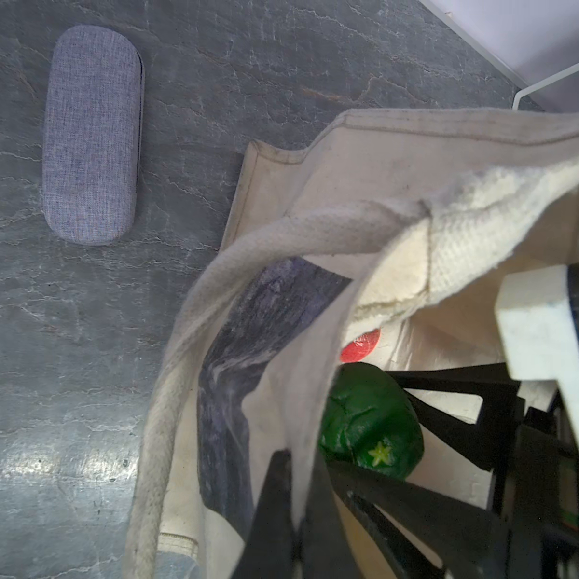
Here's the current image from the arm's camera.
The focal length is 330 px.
1. Hit the bag at [510, 212] from its right side, as seen in the image: would it move toward the picture's middle?
Yes.
2. Sliding the camera sideways to centre the bag at [510, 212], which way should it move, right or left?
Right.
